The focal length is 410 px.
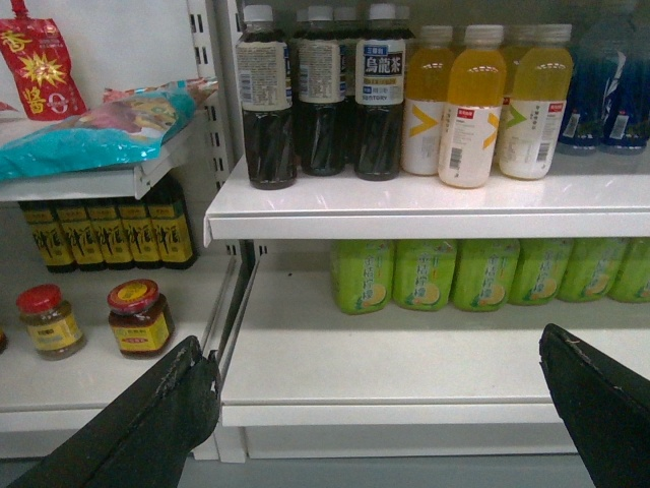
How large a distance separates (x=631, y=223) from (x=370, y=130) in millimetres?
329

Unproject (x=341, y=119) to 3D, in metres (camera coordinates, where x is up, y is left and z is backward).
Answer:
(0.179, -0.012, -0.554)

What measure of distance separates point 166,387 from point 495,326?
68.8 centimetres

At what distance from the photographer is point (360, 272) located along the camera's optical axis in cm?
67.0

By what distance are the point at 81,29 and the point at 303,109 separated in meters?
0.437

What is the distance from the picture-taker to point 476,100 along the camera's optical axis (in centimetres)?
47.3

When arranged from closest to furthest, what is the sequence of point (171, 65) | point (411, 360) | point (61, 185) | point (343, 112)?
point (61, 185) → point (343, 112) → point (411, 360) → point (171, 65)

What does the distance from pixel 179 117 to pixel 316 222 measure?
25.9cm

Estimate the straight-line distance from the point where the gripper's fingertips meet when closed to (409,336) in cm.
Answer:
59.7

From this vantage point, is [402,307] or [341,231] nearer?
[341,231]

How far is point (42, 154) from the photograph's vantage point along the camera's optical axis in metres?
0.420

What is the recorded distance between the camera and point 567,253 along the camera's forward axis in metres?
0.679

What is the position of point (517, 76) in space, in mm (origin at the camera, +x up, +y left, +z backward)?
(220, -231, -510)

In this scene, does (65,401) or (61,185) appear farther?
(65,401)

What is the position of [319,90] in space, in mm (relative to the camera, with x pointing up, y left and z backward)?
(206, 17, -524)

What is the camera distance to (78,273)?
84.0 centimetres

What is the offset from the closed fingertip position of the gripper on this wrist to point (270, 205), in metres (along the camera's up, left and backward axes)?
(0.079, 0.084, -0.398)

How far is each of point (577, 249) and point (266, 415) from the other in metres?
0.563

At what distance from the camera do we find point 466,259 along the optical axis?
0.670 metres

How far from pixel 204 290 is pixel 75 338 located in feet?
0.739

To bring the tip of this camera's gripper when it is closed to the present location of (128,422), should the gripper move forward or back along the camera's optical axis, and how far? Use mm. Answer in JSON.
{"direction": "back", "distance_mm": 30}

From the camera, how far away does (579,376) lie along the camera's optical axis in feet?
0.281

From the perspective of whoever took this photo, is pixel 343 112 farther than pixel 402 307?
No

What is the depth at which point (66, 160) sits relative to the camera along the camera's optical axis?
0.421 m

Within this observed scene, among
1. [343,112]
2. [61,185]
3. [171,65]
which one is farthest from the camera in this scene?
[171,65]

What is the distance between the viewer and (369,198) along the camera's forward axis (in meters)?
0.510

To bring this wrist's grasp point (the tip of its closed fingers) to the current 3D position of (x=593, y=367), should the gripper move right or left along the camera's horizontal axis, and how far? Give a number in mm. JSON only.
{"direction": "right", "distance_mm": 44}
